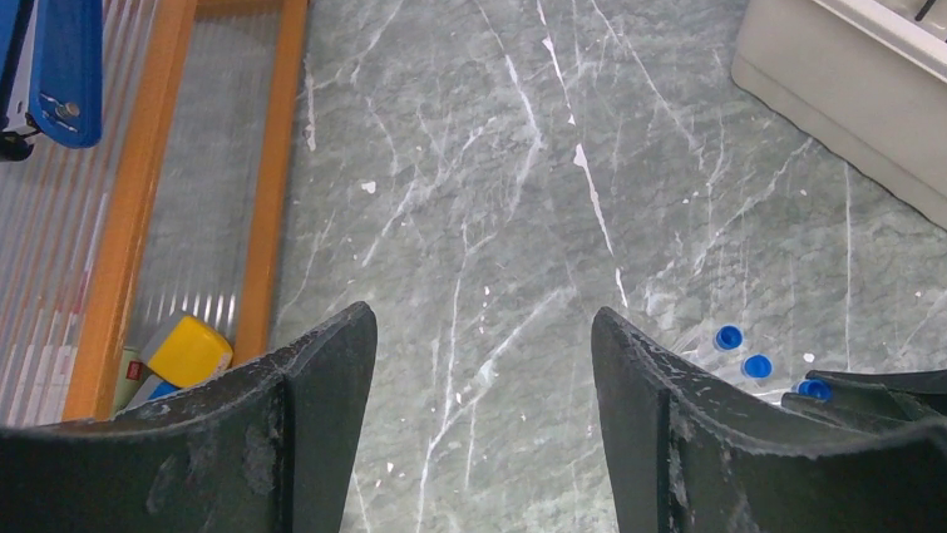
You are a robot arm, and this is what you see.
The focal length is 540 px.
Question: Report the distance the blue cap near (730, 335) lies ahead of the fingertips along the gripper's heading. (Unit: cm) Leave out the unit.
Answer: 12.0

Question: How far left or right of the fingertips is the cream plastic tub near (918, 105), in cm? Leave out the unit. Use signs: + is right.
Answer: +26.0

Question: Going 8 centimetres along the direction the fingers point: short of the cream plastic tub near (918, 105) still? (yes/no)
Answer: yes

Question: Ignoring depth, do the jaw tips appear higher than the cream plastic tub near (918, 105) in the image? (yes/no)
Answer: no

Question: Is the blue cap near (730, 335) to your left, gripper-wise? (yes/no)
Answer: no

